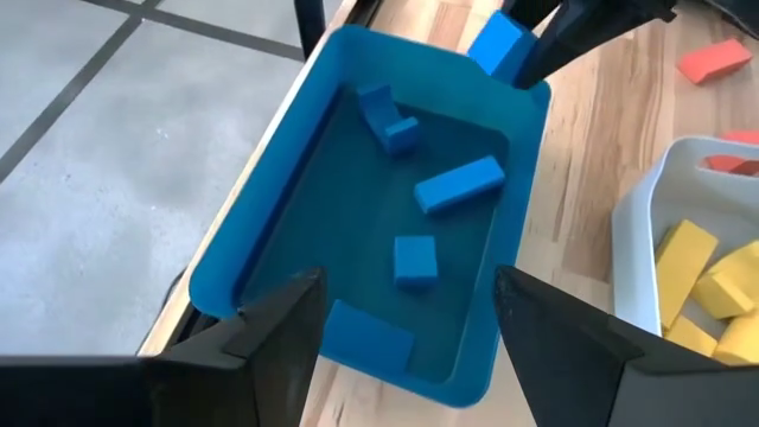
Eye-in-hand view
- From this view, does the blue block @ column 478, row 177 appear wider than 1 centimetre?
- yep
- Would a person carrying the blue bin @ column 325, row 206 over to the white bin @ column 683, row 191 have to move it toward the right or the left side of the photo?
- right
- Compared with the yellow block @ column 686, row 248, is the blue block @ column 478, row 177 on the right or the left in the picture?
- left
